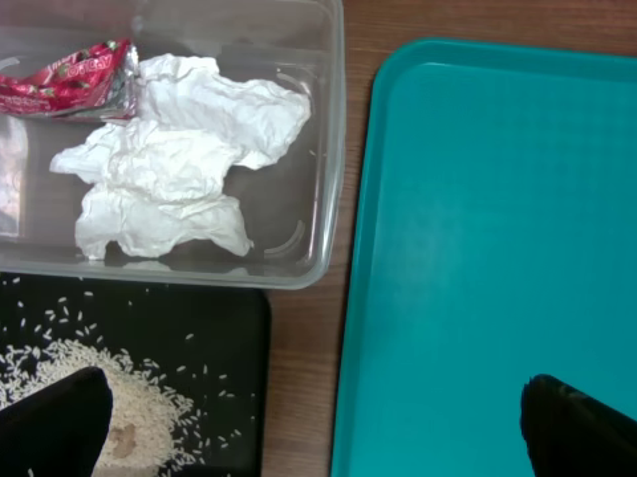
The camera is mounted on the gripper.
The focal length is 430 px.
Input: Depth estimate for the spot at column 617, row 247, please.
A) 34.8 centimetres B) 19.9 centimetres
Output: A)
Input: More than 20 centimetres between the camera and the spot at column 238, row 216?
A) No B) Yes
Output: B)
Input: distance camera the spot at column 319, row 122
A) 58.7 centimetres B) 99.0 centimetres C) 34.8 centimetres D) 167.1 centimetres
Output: C)
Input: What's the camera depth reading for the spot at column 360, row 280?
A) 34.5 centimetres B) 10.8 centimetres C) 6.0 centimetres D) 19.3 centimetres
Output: A)
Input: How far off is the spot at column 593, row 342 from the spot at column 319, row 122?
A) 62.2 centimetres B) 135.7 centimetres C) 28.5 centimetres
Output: C)
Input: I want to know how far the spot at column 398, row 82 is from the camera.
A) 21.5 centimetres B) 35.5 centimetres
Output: B)
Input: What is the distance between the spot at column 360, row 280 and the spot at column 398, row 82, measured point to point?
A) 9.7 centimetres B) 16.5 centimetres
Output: B)
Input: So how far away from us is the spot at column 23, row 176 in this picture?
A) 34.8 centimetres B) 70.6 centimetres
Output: A)
